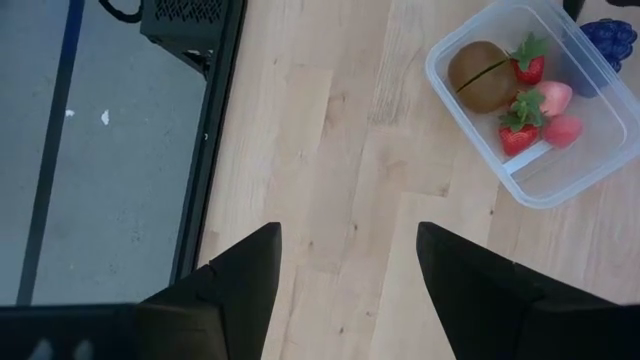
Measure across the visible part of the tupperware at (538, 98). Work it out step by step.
Actual span: about 12.2 cm
Endpoints: (475, 146), (599, 52)
Span in pixels = sqrt((599 - 475)^2 + (146 - 52)^2) = 156 px
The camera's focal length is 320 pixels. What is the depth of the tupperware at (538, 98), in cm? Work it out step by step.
Depth = focal length * actual span / span in pixels = 320 * 12.2 / 156 = 25.0 cm
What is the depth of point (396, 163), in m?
0.338
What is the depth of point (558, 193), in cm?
26.7
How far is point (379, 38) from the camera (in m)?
0.343
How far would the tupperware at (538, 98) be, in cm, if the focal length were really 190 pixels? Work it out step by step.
Depth = focal length * actual span / span in pixels = 190 * 12.2 / 156 = 14.9 cm
